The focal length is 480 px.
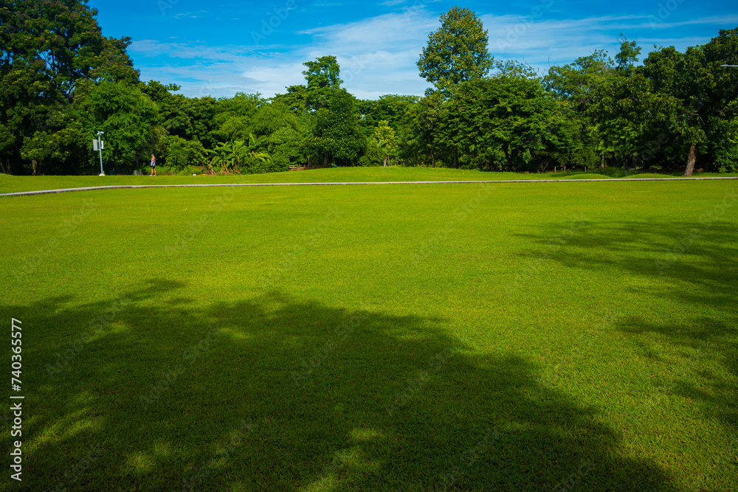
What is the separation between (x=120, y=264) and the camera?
8.38 meters

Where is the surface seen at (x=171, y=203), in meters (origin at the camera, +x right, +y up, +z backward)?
(-8.53, 1.85, -20.58)

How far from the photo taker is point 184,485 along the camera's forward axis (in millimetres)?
2744

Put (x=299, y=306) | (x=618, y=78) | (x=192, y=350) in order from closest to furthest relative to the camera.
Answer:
(x=192, y=350) < (x=299, y=306) < (x=618, y=78)

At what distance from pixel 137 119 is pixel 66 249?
45999mm

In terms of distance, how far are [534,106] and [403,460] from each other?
166 feet

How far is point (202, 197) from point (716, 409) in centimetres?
2376

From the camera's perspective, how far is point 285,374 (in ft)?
13.4

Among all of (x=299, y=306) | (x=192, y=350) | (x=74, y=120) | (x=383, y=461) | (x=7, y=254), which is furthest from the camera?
(x=74, y=120)

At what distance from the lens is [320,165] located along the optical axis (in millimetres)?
60812

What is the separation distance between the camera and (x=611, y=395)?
3.65 meters

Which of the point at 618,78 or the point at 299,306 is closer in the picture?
the point at 299,306

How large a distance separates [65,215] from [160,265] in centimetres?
1029

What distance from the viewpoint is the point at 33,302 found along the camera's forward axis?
6.15 metres

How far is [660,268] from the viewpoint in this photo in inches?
303

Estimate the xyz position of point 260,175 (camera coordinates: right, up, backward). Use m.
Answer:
(-9.82, 6.36, -43.22)

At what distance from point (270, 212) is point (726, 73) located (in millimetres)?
37221

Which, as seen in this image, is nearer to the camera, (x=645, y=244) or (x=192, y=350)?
(x=192, y=350)

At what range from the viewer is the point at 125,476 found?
2.81m

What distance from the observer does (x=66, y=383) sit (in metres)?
3.92

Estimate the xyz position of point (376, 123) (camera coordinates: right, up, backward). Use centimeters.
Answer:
(128, 2025, -7869)

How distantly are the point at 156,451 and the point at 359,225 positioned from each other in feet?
33.2

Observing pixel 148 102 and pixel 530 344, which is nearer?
pixel 530 344
